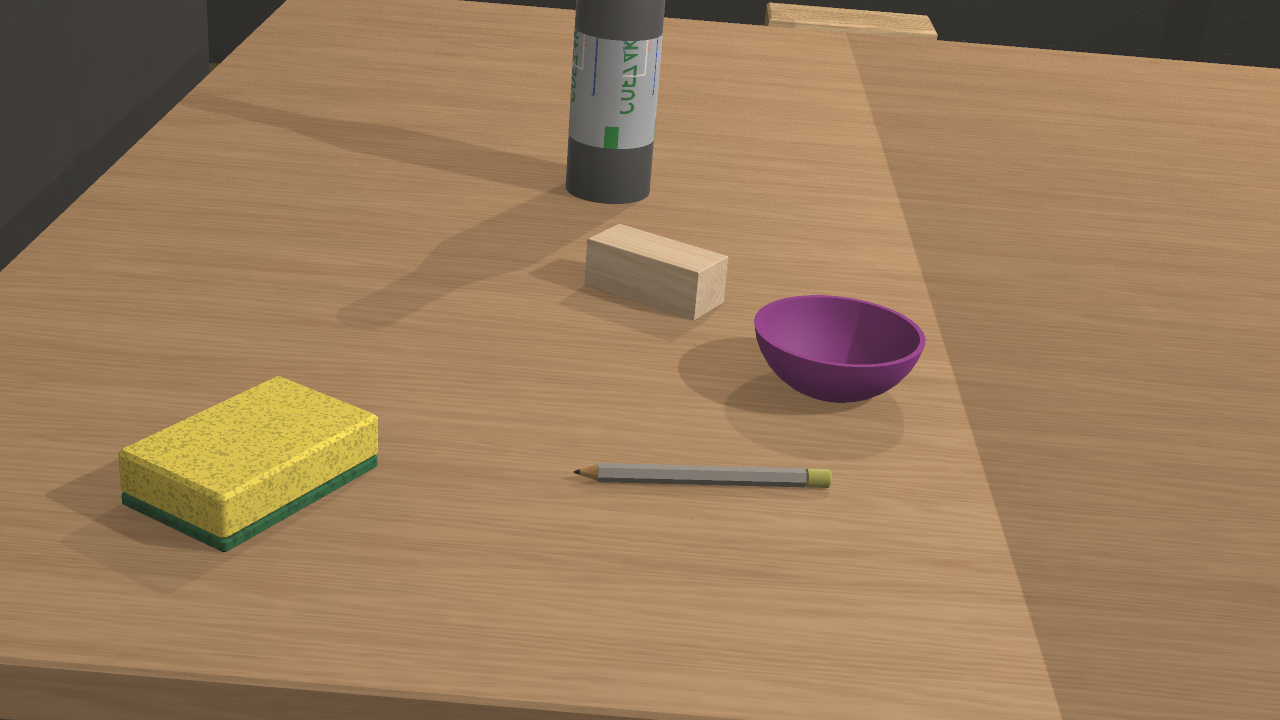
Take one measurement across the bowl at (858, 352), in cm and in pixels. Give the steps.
Actual size: about 8.4 cm
Edges: (756, 338), (916, 360)
Apparent size = sqrt((916 - 756)^2 + (360 - 338)^2) = 162 px
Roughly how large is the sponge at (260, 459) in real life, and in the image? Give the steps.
Actual size: about 11.0 cm
Edges: (144, 514), (365, 410)
Apparent size = sqrt((365 - 144)^2 + (514 - 410)^2) = 244 px
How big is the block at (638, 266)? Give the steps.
Actual size: about 8.6 cm
Edges: (587, 251), (724, 292)
Apparent size = sqrt((724 - 587)^2 + (292 - 251)^2) = 143 px
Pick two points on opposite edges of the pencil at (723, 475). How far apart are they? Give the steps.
Actual size: about 12.3 cm
Edges: (574, 471), (831, 478)
Apparent size = sqrt((831 - 574)^2 + (478 - 471)^2) = 257 px
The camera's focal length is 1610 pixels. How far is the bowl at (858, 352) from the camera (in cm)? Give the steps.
Depth = focal length * actual size / apparent size = 1610 * 8.4 / 162 = 83.5 cm
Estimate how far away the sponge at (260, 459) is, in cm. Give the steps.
Depth = focal length * actual size / apparent size = 1610 * 11.0 / 244 = 72.6 cm
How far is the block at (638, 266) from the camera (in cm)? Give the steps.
Depth = focal length * actual size / apparent size = 1610 * 8.6 / 143 = 96.8 cm
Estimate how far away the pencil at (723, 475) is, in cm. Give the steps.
Depth = focal length * actual size / apparent size = 1610 * 12.3 / 257 = 77.1 cm
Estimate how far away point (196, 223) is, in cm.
102.6
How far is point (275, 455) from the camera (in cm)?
71.1
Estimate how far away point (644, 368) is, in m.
0.883
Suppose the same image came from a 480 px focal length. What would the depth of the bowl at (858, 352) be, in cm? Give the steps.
Depth = focal length * actual size / apparent size = 480 * 8.4 / 162 = 24.9 cm
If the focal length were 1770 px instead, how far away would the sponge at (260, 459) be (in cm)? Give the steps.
Depth = focal length * actual size / apparent size = 1770 * 11.0 / 244 = 79.8 cm
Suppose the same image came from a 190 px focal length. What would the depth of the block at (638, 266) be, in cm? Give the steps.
Depth = focal length * actual size / apparent size = 190 * 8.6 / 143 = 11.4 cm
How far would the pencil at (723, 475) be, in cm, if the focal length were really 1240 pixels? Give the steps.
Depth = focal length * actual size / apparent size = 1240 * 12.3 / 257 = 59.3 cm
